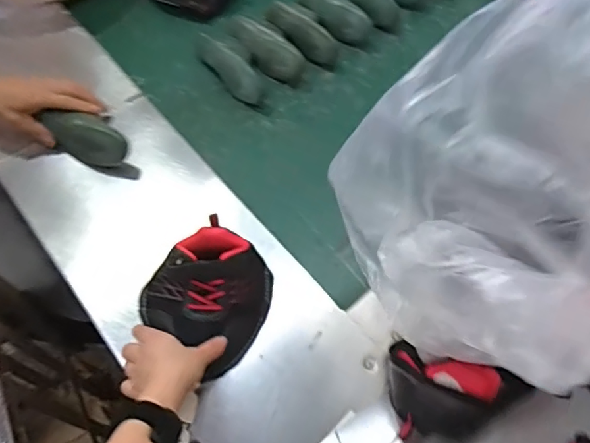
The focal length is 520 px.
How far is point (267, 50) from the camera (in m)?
0.892
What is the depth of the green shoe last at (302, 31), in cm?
95.0
